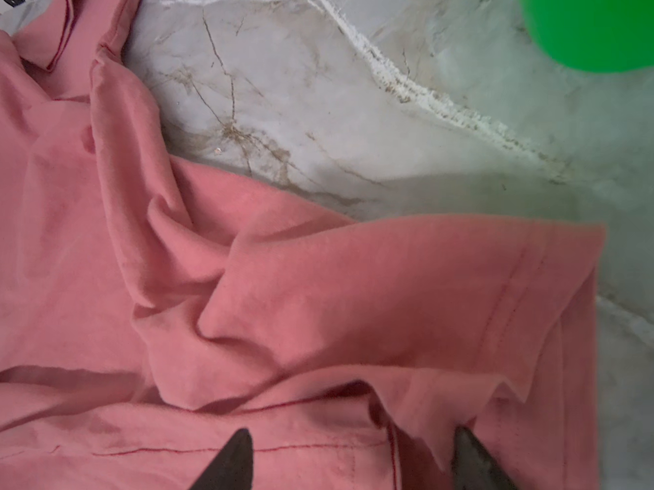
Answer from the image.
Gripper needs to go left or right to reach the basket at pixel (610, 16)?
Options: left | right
right
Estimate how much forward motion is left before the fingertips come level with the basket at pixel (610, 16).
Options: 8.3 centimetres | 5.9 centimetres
5.9 centimetres
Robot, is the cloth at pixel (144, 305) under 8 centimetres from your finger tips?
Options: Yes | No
No
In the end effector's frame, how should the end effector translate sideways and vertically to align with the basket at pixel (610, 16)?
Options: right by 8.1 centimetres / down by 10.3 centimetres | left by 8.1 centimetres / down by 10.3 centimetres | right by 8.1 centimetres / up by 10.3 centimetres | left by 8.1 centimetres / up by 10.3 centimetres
right by 8.1 centimetres / up by 10.3 centimetres
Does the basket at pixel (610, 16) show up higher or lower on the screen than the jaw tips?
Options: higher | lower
higher
